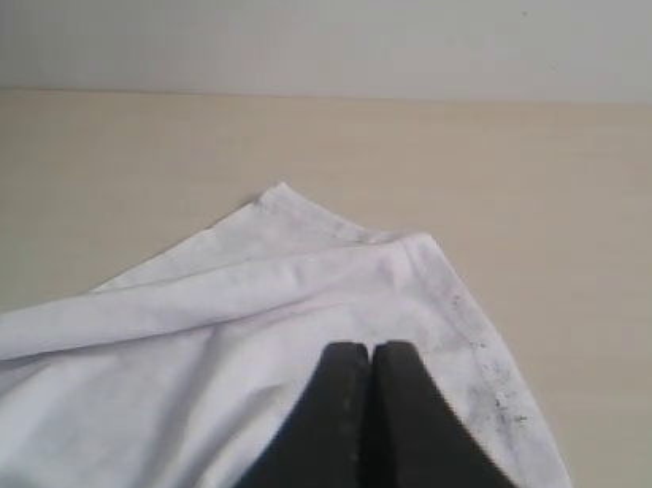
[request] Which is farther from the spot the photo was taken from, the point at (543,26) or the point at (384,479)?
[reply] point at (543,26)
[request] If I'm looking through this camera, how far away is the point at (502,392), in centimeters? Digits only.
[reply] 38.8
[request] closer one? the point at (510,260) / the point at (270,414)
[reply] point at (270,414)
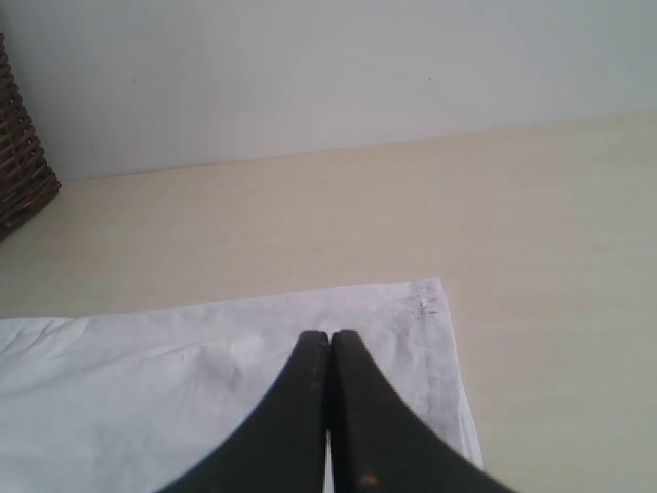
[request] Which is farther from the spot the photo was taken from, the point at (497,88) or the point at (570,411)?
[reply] point at (497,88)
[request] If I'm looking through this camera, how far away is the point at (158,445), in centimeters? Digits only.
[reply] 31.1
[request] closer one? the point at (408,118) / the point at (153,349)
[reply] point at (153,349)
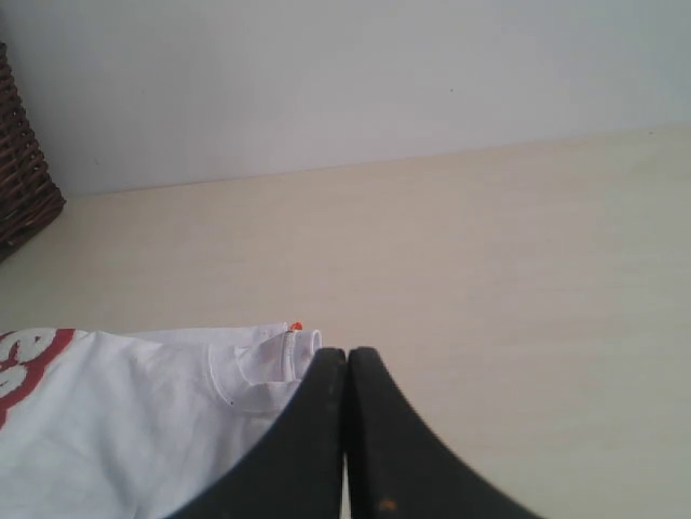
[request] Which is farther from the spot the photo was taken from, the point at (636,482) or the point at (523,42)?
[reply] point at (523,42)
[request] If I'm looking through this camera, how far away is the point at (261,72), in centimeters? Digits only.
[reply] 59.9
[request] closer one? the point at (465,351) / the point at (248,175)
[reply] point at (465,351)
